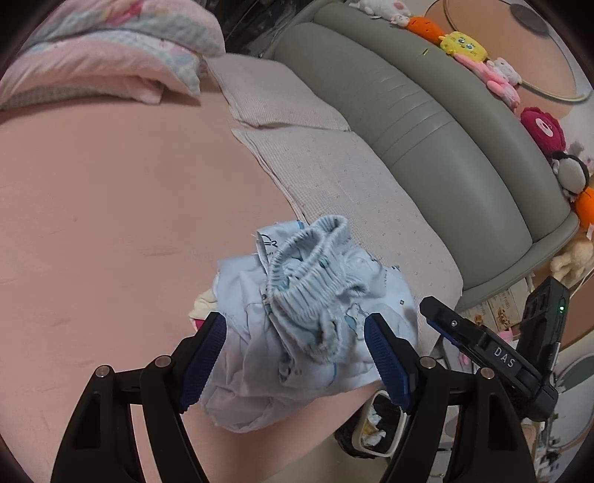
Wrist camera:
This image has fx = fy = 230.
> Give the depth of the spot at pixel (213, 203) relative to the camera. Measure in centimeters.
Around 40.0cm
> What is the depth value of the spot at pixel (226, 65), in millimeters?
Around 682mm
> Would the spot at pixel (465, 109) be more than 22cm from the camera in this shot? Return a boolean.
True
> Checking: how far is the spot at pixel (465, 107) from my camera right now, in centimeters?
Around 47.7cm
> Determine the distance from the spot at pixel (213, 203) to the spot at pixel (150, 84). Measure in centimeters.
Around 42.6cm
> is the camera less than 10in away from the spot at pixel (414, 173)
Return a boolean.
False
